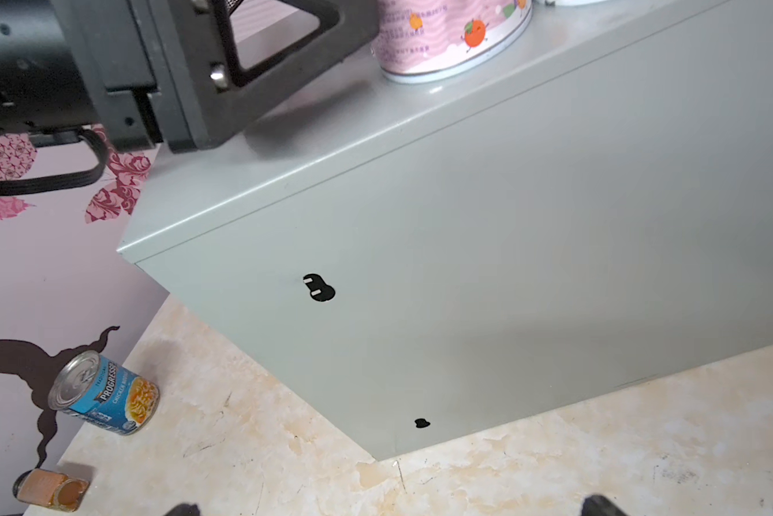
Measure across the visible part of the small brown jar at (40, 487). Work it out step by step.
Physical size ≈ 10.6 cm
Edges: (15, 482), (82, 497)
Size in the image = √((82 - 15)² + (497 - 482)²) = 69 px
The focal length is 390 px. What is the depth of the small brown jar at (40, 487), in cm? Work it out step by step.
Depth = focal length × physical size / size in the image = 390 × 10.6 / 69 = 59.9 cm
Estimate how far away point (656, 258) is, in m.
0.25
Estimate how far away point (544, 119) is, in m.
0.17
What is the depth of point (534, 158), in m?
0.18
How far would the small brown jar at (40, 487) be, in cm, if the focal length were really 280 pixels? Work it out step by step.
Depth = focal length × physical size / size in the image = 280 × 10.6 / 69 = 43.0 cm
